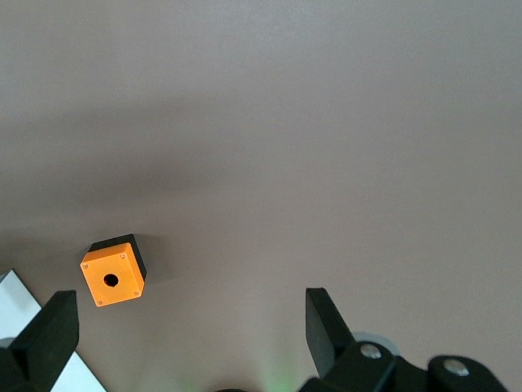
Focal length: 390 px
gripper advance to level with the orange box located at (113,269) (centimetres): 39.5
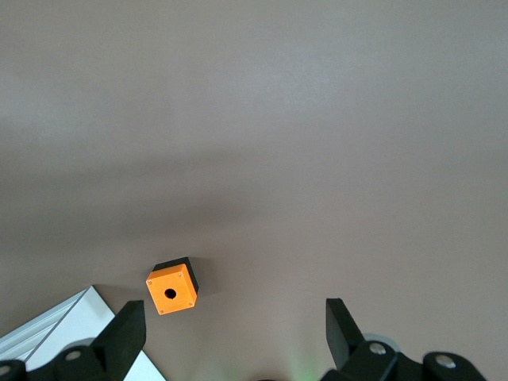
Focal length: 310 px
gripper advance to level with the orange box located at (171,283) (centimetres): 39.5
